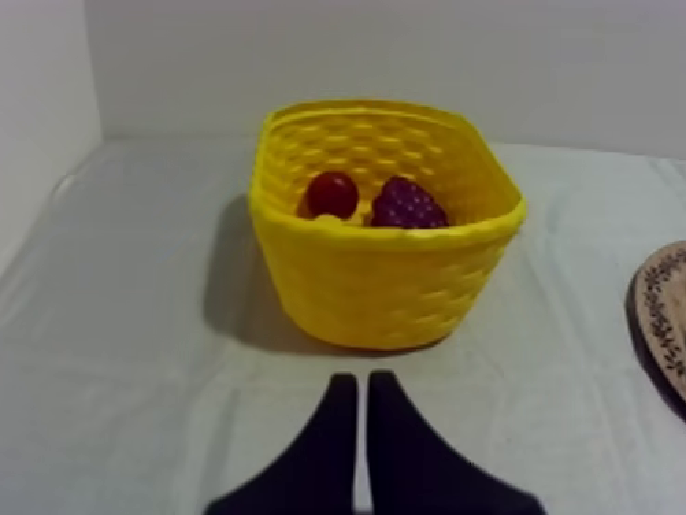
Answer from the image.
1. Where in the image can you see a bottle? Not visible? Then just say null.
null
2. closer one? the yellow basket @ 384,280 / the spot at 14,299
Not visible? Then just say null.
the yellow basket @ 384,280
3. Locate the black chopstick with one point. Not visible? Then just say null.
null
4. Compare the spot at 316,362 with the spot at 23,80: which one is closer to the camera?
the spot at 316,362
5. Which has the lower depth value, the spot at 108,49 or the brown board? Not visible? Then just say null.
the brown board
6. Locate the small red fruit with one point. Not visible? Then just say null.
333,193
